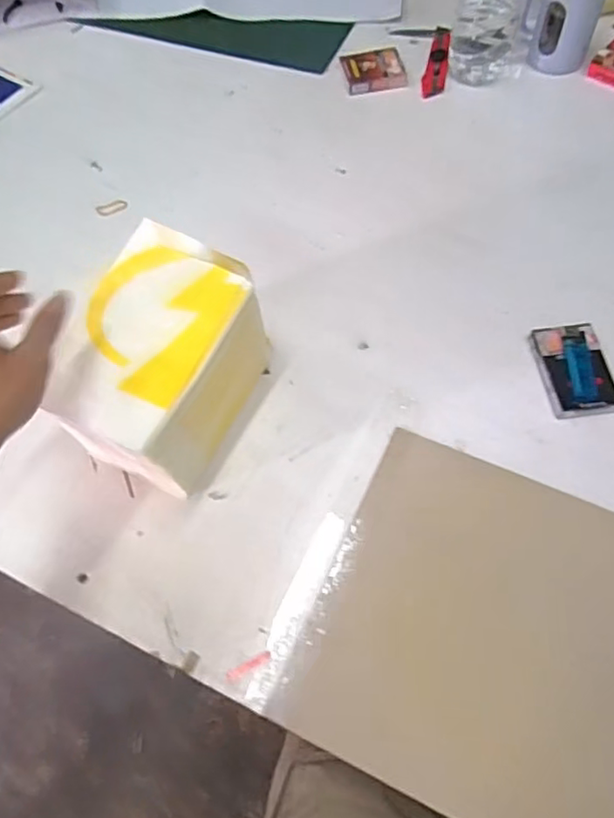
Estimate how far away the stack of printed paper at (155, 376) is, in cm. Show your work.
Opposite edges: (217, 251), (100, 461)
True size ≈ 22.3 cm
Size in the image = sqrt((217 - 100)^2 + (461 - 251)^2) = 240 px
Focal length ≈ 600 px
Depth = focal length * true size / size in the image = 600 * 22.3 / 240 = 55.8 cm
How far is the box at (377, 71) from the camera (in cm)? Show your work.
Opposite edges: (344, 77), (404, 66)
True size ≈ 8.8 cm
Size in the image = sqrt((404 - 344)^2 + (77 - 66)^2) = 61 px
Depth = focal length * true size / size in the image = 600 * 8.8 / 61 = 86.6 cm
